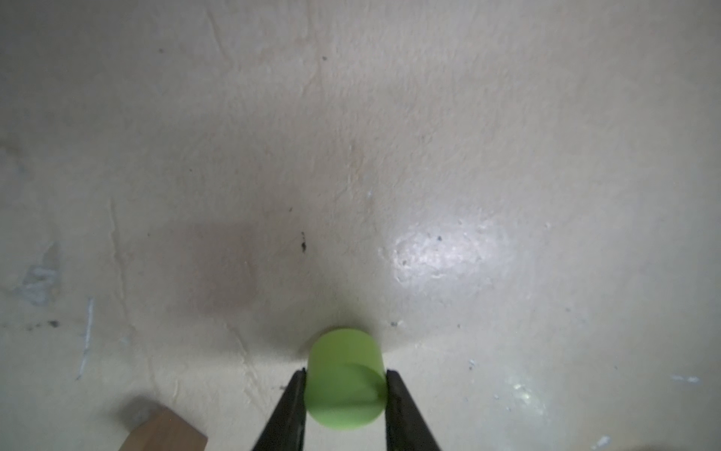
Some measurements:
- I'd like the distance from the camera to the lime green disc seen at 346,392.
- 8.6 centimetres
- Does the lime green disc seen at 346,392 measure less than 1 centimetre from side to side?
- no
